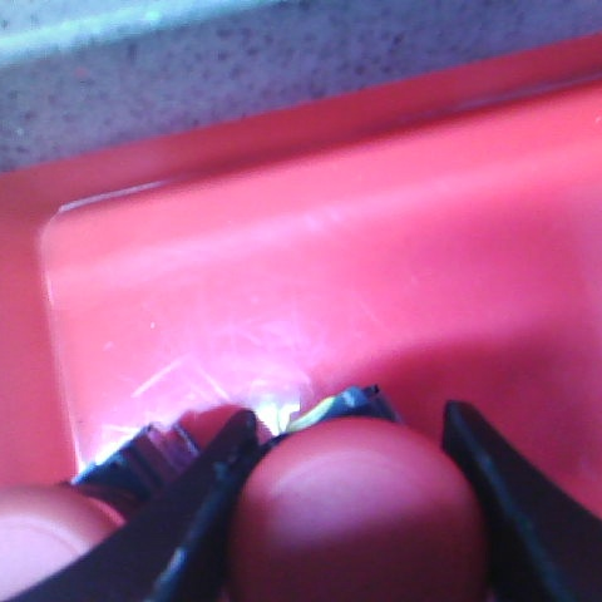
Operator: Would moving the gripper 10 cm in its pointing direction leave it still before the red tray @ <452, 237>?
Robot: no
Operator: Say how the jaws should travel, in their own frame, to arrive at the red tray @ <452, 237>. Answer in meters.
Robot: It's 0.027 m right, 0.021 m up and 0.074 m forward in the gripper's frame.
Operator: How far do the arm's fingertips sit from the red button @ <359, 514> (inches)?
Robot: Roughly 1.4 in.
